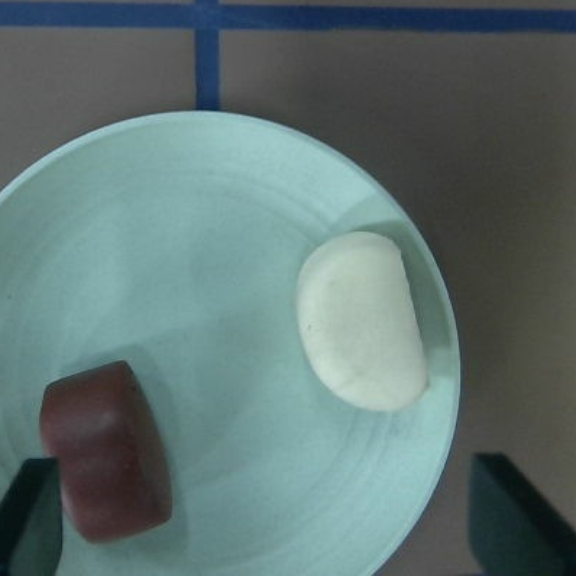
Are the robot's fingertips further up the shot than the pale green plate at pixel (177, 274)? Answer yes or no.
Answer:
No.
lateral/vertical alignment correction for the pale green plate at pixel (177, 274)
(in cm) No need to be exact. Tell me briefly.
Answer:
About 2 cm left and 3 cm up.
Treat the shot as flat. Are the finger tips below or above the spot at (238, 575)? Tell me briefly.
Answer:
The finger tips appear above the spot at (238, 575) in the shot.
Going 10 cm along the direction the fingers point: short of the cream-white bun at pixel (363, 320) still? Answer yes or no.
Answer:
no
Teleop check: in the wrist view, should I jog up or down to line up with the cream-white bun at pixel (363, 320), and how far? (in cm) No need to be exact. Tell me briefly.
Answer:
Approximately 2 cm up.
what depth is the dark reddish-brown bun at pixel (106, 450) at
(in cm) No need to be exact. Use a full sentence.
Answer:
The camera is 23 cm from the dark reddish-brown bun at pixel (106, 450).
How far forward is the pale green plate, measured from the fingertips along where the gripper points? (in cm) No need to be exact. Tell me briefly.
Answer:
Estimated 11 cm.
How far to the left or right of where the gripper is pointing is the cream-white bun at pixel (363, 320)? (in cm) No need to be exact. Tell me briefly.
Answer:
Maybe 4 cm right.
